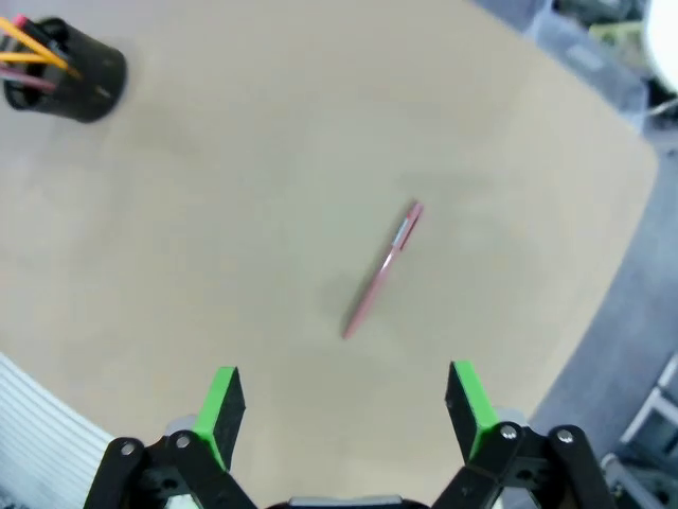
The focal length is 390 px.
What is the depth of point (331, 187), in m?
0.327
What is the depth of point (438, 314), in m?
0.350
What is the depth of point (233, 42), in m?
0.300
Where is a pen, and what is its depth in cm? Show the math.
Location: (410, 220)
Edges: (347, 338), (419, 204)
Span in pixels = sqrt((419 - 347)^2 + (338 - 204)^2) = 152 px
True span ≈ 13.7 cm
Depth = focal length * true span / span in pixels = 390 * 13.7 / 152 = 35.2 cm
